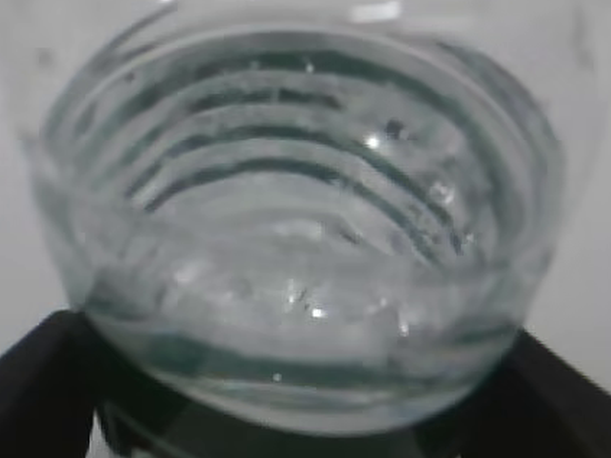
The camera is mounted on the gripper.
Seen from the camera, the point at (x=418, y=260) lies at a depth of 18.6 centimetres.
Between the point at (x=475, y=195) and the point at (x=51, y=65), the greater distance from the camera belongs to the point at (x=51, y=65).
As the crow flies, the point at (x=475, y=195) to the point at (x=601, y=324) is 4.9 centimetres.
